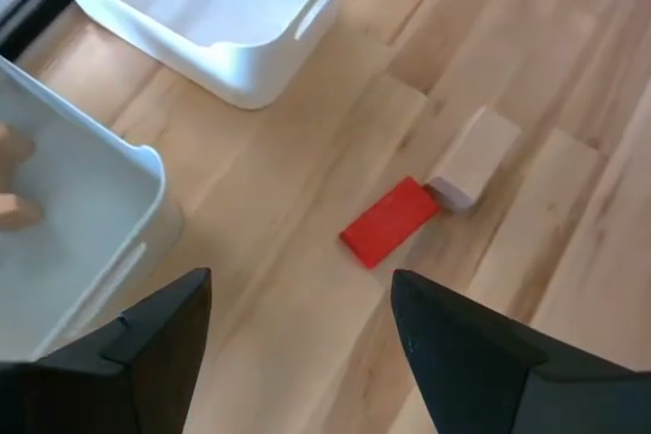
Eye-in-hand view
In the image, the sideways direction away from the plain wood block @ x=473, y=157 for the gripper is left.
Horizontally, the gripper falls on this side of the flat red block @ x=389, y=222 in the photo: left
